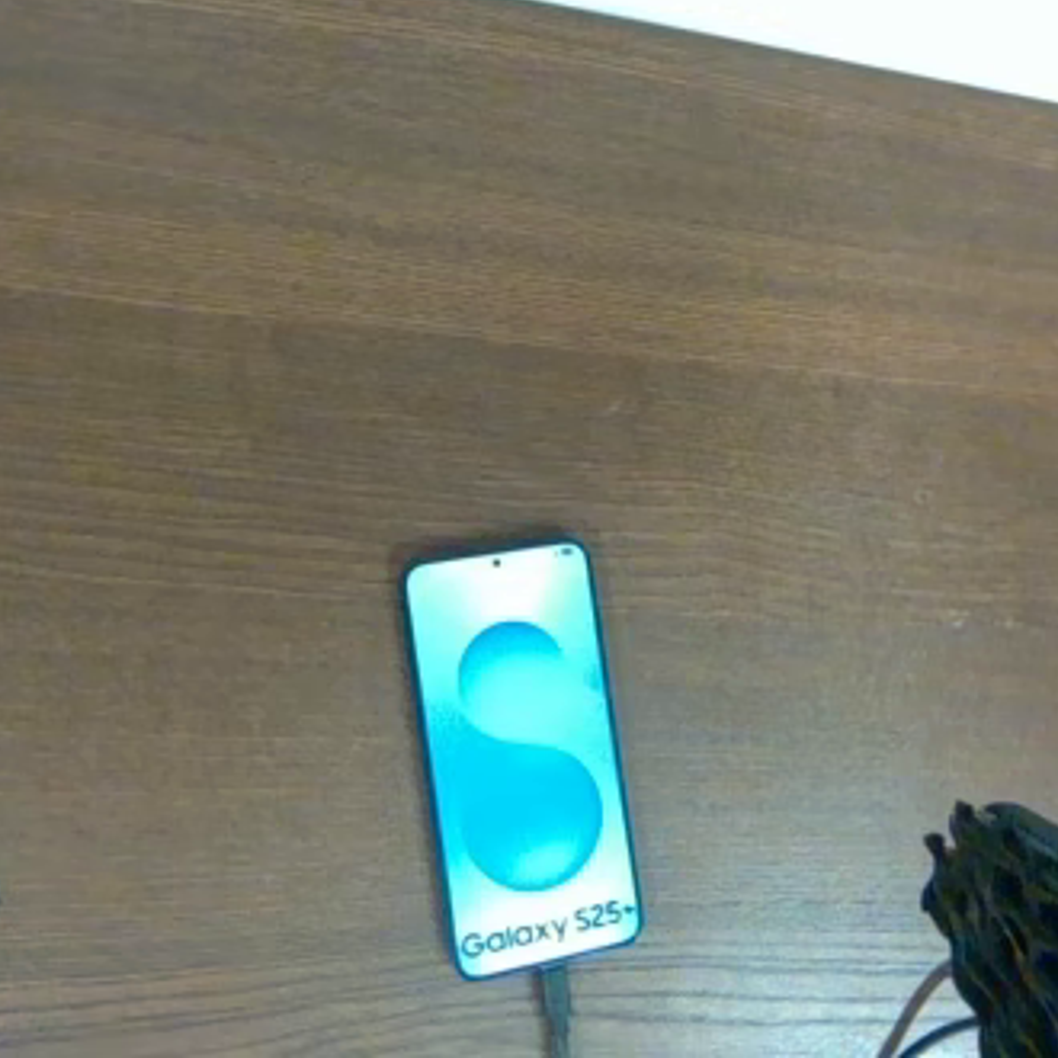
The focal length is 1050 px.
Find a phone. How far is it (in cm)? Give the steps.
Position in the image: (498, 607)
Endpoints: (493, 552), (551, 958)
Span in the image = √((551 - 493)² + (958 - 552)²) = 410 px
Real span ≈ 15.5 cm
Distance from the camera = focal length · real span / span in the image = 1050 · 15.5 / 410 = 39.7 cm
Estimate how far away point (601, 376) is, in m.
0.43
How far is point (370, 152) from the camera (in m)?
0.41
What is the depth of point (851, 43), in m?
0.47
